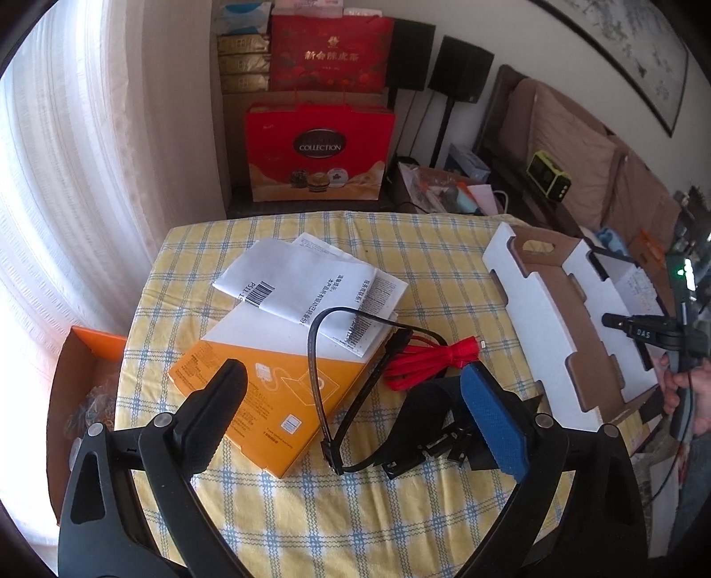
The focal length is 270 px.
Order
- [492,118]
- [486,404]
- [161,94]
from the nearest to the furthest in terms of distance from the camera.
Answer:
[486,404] < [161,94] < [492,118]

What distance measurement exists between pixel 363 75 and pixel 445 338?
1.973 ft

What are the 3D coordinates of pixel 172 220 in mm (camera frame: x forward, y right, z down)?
(342, -274, -100)

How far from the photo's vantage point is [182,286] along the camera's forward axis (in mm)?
243

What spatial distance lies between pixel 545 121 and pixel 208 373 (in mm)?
1134

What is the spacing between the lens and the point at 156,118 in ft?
0.751

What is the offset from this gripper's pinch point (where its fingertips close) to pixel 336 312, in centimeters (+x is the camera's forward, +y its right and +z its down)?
(4.6, -1.1, -1.8)

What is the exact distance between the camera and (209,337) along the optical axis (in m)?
0.171

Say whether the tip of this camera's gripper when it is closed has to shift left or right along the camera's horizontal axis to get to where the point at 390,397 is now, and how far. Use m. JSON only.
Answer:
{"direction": "right", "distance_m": 0.029}

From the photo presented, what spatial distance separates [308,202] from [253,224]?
36.6 centimetres

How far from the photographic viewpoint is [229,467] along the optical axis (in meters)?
0.149

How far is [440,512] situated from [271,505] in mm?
120

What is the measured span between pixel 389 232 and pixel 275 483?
288 millimetres

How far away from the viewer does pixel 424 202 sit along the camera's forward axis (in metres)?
0.663

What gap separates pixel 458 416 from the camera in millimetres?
177

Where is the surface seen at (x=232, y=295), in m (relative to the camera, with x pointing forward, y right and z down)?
(0.177, -0.083, 0.006)

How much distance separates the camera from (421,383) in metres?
0.192

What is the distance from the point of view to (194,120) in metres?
0.328

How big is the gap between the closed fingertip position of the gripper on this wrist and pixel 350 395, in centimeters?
6.1

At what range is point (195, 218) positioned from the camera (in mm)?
436

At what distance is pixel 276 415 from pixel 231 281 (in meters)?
0.097

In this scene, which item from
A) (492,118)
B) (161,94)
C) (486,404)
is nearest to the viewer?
(486,404)

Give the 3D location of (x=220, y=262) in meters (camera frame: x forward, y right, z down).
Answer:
(0.268, -0.142, -0.025)

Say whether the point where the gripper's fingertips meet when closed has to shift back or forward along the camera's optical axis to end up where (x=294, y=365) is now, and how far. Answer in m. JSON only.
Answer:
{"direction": "forward", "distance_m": 0.036}

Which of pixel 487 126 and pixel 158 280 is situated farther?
pixel 487 126

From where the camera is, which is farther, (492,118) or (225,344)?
(492,118)
